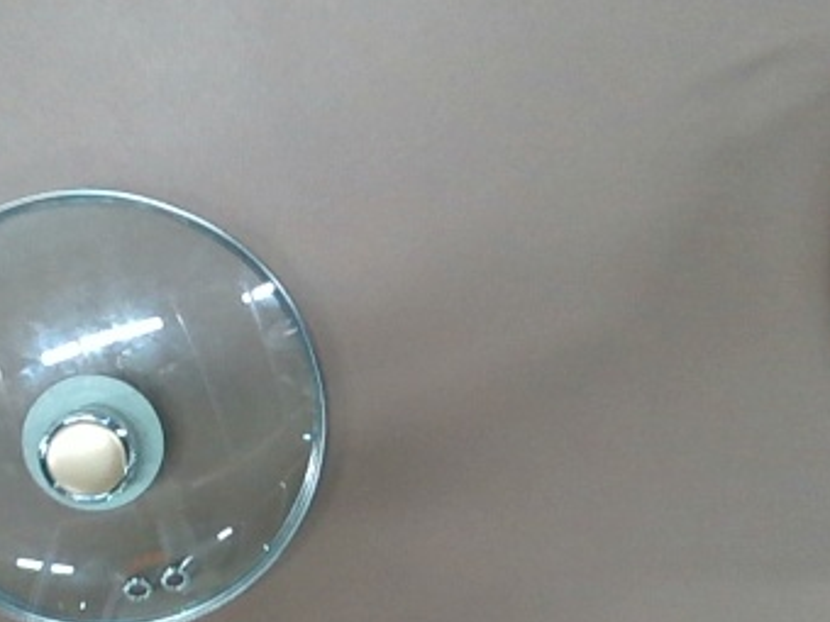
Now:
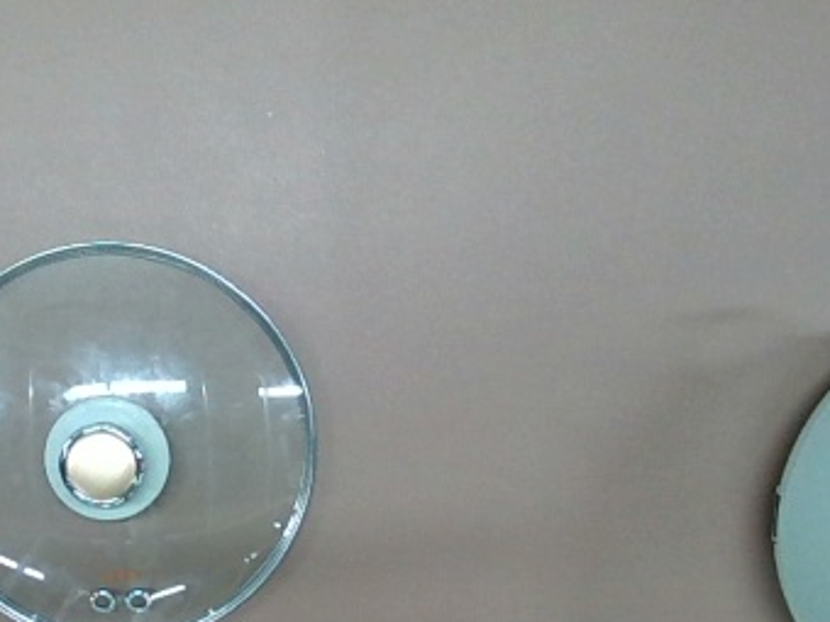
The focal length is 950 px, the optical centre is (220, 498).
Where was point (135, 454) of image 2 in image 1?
[119, 435]
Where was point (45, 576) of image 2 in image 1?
[75, 569]
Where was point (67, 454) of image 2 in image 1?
[47, 456]
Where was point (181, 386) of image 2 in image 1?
[150, 338]
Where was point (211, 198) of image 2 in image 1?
[117, 112]
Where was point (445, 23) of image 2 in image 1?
out of view
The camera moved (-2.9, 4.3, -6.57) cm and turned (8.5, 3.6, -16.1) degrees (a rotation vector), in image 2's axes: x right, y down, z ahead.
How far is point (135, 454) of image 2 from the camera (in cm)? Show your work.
Same point in image 1: (119, 435)
Lens distortion: small
Corrected for the turn = (119, 435) rotated by (-8.5, -3.6, 16.1) degrees = (61, 540)
Disparity in y = 540 - 454 = 86 px
Pixels from centre = 540 - 498 = 42 px
Depth = (focal length × move down - pixels from centre × move ahead) / disparity = (950 × 4.3 - 42 × (-6.57)) / 86 = (4085 - (-275.94)) / 86 = 4360.94 / 86 = 50.7 cm
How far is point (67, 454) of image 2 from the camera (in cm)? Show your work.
Same point in image 1: (47, 456)
Lens distortion: small
Corrected for the turn = (47, 456) rotated by (-8.5, -3.6, 16.1) degrees = (-16, 540)
Disparity in y = 540 - 454 = 86 px
Pixels from centre = 540 - 498 = 42 px
Depth = (focal length × move down - pixels from centre × move ahead) / disparity = (950 × 4.3 - 42 × (-6.57)) / 86 = (4085 - (-275.94)) / 86 = 4360.94 / 86 = 50.7 cm
